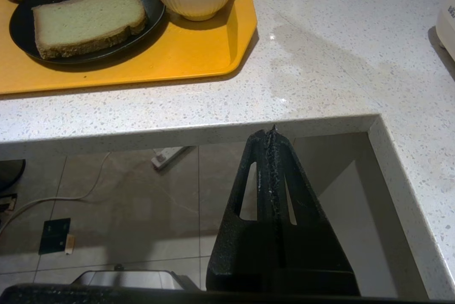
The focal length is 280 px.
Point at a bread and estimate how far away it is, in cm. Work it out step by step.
Location: (80, 26)
Edges: (35, 34), (145, 14)
Span in pixels = √((145 - 35)² + (34 - 14)²) = 112 px
Actual span ≈ 13.4 cm
Depth = focal length · actual span / span in pixels = 280 · 13.4 / 112 = 33.5 cm
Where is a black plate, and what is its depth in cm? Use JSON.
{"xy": [21, 22], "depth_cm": 35.6}
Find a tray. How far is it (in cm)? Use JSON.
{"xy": [195, 49], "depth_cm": 36.6}
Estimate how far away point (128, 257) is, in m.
1.063
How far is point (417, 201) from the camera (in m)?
0.267
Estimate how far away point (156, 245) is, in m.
1.084
